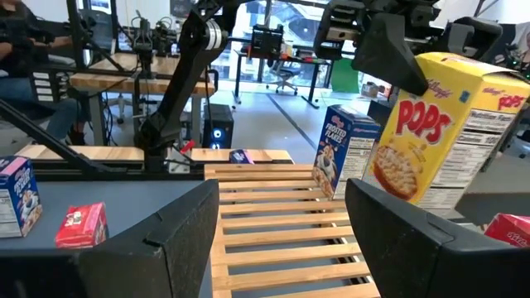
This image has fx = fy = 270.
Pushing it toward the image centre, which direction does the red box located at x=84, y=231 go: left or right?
Right
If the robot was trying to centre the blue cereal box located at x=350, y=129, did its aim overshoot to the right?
No
